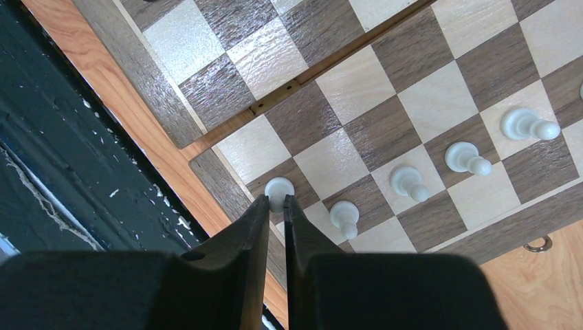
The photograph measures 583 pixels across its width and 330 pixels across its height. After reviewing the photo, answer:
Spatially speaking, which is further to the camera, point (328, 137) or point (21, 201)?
point (21, 201)

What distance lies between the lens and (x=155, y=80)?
5.89 inches

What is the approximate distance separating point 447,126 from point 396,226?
6.1 cm

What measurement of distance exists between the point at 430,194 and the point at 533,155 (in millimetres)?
55

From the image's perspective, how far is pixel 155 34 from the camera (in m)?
0.143

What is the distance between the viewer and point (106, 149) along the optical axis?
0.622 ft

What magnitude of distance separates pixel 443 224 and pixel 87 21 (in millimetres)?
214

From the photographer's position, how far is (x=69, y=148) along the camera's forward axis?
19.1cm

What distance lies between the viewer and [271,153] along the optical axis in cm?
15.7

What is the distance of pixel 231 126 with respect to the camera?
16.0 centimetres

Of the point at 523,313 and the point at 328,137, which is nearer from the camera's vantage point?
the point at 328,137

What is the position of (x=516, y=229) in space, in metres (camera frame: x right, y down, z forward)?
(0.128, 0.037, 0.164)

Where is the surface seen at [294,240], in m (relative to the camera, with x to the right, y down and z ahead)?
(0.002, 0.023, 0.087)

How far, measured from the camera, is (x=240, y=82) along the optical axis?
14.8 centimetres

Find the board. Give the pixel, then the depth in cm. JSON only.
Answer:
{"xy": [147, 75], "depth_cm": 14.9}

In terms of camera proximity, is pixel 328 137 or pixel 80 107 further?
pixel 80 107

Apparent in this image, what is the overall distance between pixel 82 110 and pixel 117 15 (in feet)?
0.238

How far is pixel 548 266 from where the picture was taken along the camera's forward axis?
19.7cm
